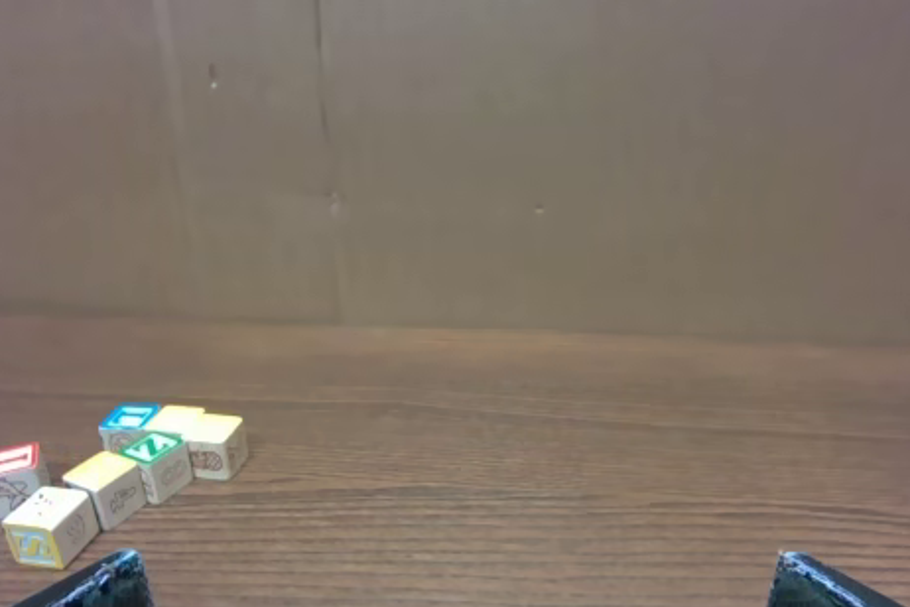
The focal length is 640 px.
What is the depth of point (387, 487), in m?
0.406
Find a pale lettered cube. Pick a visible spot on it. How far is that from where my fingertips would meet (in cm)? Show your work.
Where the fingertips would meet: pixel (453, 587), depth ~ 9.5 cm
Pale lettered cube: pixel (52, 525), depth ~ 33.3 cm
Ahead = object depth - fingertip depth = 33.3 - 9.5 = 23.8 cm
Right of the fingertips ~ -21.1 cm
Down from the fingertips ~ 5.6 cm
Total distance = sqrt(ahead**2 + right**2 + down**2) = sqrt(23.8**2 + (-21.1)**2 + 5.6**2) = 32.3 cm
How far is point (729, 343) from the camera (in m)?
0.603
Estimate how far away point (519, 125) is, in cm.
54.8
